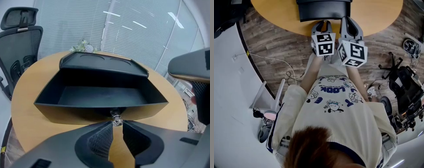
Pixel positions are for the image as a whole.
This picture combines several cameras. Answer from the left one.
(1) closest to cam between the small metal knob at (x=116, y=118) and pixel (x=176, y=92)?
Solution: The small metal knob at (x=116, y=118), I think.
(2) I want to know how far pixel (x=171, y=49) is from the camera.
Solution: About 801 millimetres.
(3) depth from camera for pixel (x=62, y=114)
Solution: It's 108 millimetres away.
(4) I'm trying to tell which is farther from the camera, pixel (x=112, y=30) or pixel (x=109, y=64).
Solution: Pixel (x=112, y=30) lies farther out.
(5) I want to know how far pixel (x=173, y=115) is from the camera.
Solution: The depth is 132 millimetres.
